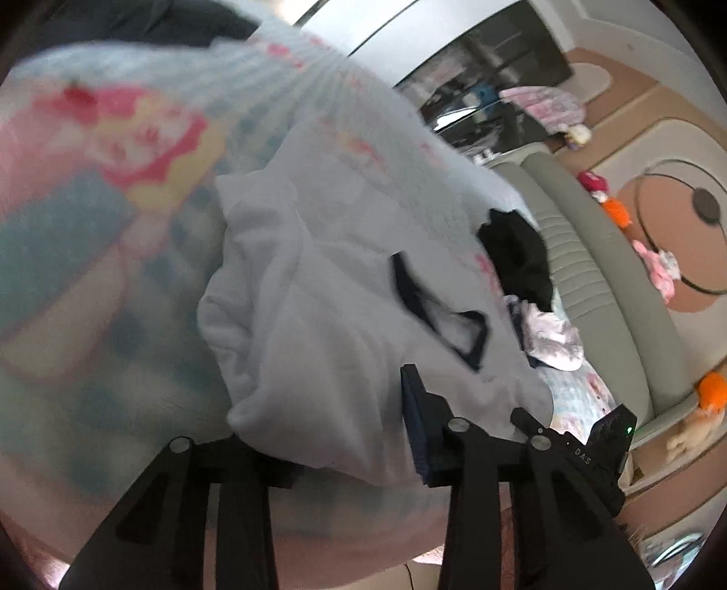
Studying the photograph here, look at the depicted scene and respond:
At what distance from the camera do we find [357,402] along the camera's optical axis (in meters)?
0.094

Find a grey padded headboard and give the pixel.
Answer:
(605, 272)

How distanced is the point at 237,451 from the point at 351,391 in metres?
0.044

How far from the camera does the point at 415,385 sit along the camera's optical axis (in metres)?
0.107

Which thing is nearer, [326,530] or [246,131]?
[326,530]

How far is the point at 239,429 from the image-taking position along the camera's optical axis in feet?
0.225

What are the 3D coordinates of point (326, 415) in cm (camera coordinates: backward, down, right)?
(-8.1, 3.5, -0.9)

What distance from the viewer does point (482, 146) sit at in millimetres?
1939

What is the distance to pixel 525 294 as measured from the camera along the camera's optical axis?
54.4 cm

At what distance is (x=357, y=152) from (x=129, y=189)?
31.0 cm

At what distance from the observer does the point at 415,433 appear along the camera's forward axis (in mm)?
86

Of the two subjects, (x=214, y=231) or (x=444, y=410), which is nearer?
(x=444, y=410)

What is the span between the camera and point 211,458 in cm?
6.5

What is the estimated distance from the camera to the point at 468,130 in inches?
71.88

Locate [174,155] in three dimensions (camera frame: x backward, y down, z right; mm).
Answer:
(-109, -76, -96)

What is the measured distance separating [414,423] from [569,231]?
1.276 m

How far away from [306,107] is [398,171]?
0.616 ft

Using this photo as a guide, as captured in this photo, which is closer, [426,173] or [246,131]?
[246,131]
